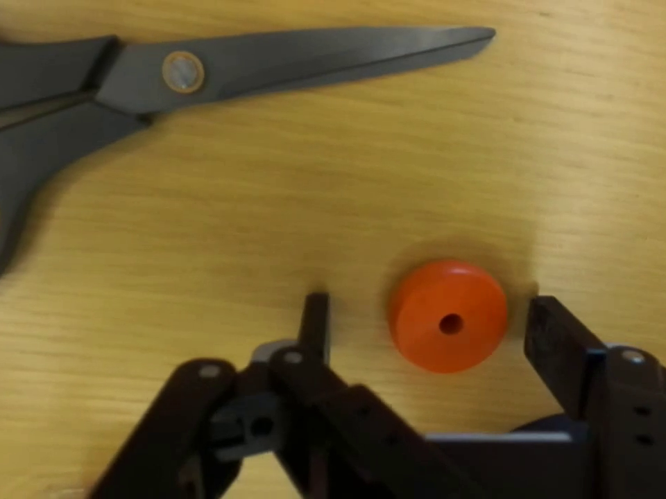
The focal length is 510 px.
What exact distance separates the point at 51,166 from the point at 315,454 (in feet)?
0.33

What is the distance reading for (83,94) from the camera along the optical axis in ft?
0.43

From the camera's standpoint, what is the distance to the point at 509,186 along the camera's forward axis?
0.15 metres

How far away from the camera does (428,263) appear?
0.525ft

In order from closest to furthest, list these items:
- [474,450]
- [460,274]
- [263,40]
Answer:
[474,450] → [263,40] → [460,274]

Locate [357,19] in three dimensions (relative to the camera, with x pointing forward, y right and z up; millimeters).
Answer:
(135, 7, 61)

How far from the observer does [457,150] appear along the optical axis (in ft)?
0.49

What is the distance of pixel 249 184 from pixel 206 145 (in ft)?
0.05

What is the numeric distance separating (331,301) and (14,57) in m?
0.11

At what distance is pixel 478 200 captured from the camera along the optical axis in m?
0.15

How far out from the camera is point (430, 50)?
135 mm

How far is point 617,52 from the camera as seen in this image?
0.14 meters

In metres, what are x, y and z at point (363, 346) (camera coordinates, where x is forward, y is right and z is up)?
(0.170, 0.010, -0.033)

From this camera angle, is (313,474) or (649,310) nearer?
(313,474)

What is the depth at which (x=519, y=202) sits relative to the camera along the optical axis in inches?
6.12

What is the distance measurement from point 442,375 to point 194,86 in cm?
12.1

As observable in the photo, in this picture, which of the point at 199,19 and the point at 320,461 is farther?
the point at 199,19
